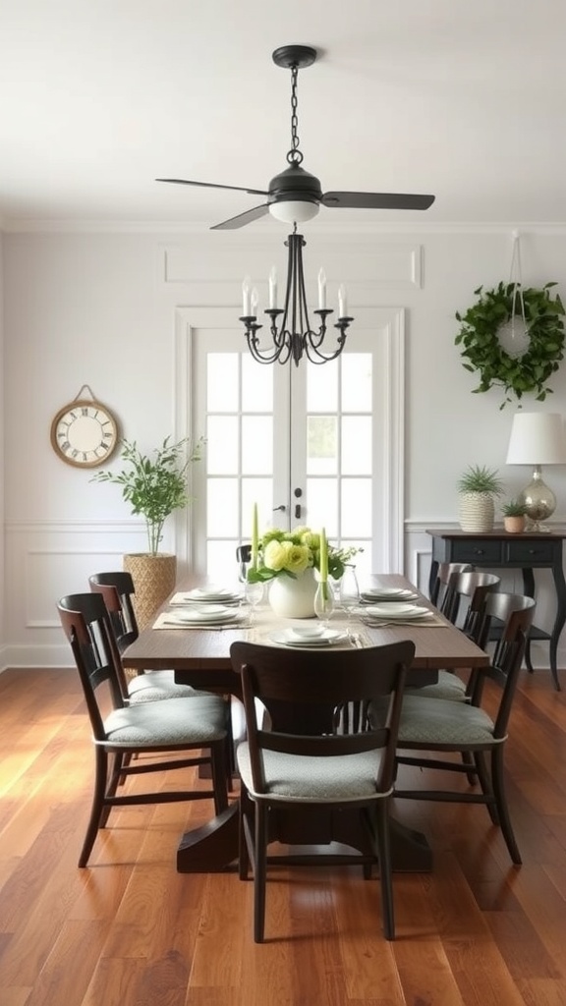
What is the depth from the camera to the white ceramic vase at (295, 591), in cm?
339.3
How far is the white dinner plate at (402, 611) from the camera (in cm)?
339.1
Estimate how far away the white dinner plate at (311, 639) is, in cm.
287.5
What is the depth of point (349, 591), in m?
3.823
